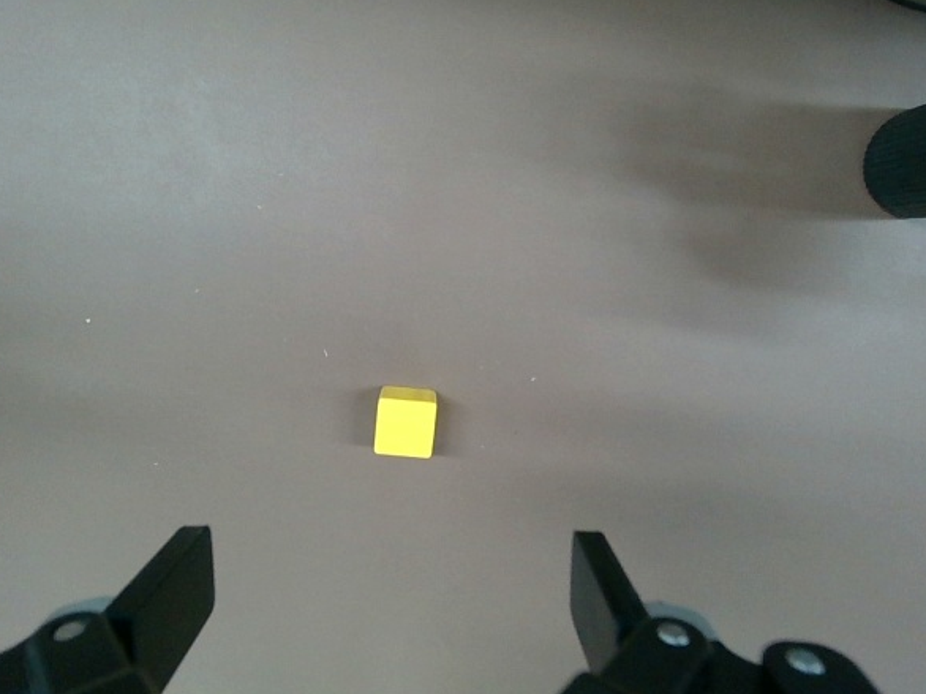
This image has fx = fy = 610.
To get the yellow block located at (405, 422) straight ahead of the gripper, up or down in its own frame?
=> down
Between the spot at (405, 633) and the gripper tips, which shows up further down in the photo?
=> the spot at (405, 633)
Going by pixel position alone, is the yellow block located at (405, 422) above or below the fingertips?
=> above
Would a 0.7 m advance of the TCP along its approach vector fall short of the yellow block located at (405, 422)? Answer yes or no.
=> no
